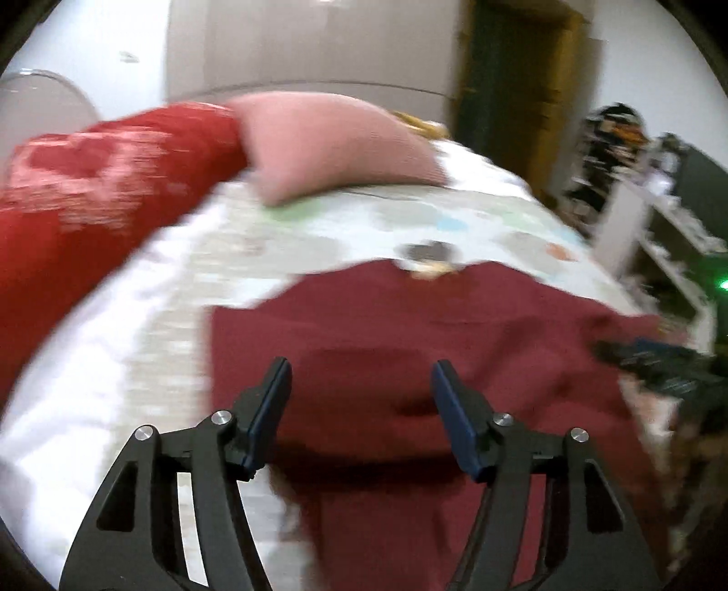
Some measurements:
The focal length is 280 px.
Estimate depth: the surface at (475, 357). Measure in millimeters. 230
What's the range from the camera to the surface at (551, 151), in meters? 1.796
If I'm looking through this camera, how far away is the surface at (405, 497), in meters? 0.142
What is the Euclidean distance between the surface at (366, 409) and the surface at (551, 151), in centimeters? 270.9
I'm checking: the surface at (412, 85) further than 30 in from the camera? Yes
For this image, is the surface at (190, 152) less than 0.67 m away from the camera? Yes
